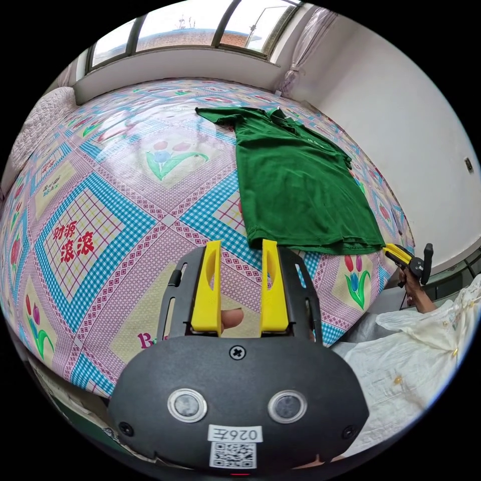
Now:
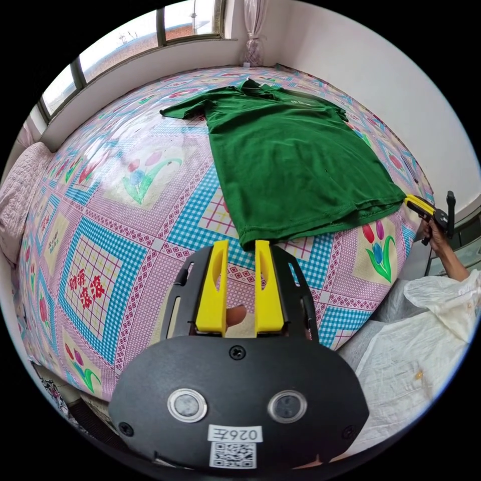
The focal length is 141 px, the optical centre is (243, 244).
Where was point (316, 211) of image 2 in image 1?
[311, 233]
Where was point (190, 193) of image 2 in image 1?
[210, 186]
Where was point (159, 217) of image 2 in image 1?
[176, 197]
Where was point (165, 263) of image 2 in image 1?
[172, 238]
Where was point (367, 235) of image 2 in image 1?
[347, 264]
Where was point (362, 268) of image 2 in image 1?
[340, 290]
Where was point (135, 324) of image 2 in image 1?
[117, 293]
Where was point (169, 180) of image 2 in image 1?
[193, 169]
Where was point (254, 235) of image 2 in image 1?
[262, 234]
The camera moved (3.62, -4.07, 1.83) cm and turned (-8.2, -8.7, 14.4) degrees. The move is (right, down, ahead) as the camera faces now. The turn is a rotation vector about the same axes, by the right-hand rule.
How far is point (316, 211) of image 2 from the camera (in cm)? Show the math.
Same point in image 1: (311, 233)
Lens distortion: too large to triangulate
Estimated depth ≈ 22.0 cm
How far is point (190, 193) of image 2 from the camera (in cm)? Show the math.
Same point in image 1: (210, 186)
Lens distortion: too large to triangulate
Estimated depth ≈ 21.9 cm
